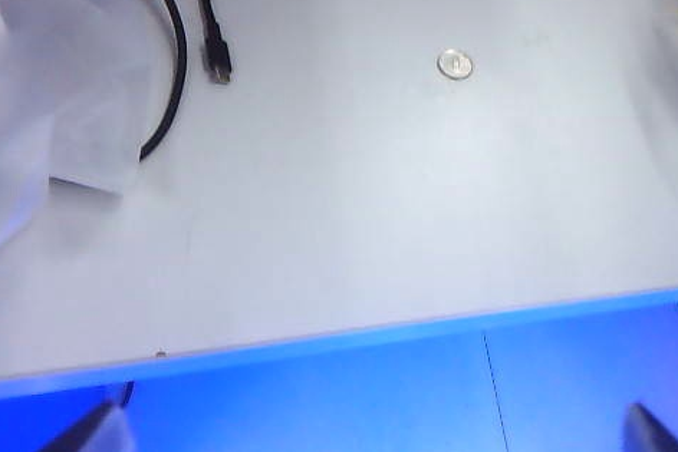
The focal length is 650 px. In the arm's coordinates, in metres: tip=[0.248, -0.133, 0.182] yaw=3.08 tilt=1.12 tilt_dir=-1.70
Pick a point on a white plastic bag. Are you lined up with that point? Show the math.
White plastic bag: at (59, 35)
Going straight down, the gripper lands: below the picture
Error right in the picture ~ -0.136 m
Error up in the picture ~ 0.173 m
Picture right, in the arm's axes = (cos(yaw), sin(yaw)) = (cos(3.08), sin(3.08)) = (-0.998, 0.062)
Picture up, in the arm's axes = (-sin(yaw), cos(yaw)) = (-0.062, -0.998)
Move = error right * picture right + error up * picture up = -0.136 * (-0.998, 0.062) + 0.173 * (-0.062, -0.998) = (0.125, -0.181) m
Target = tip + move = (0.248, -0.133) + (0.125, -0.181) = (0.373, -0.314) m
Distance to move = sqrt(0.125**2 + (-0.181)**2) = 0.220 m
Lined up (within 0.02 m)? 0.220 >= 0.02, so no
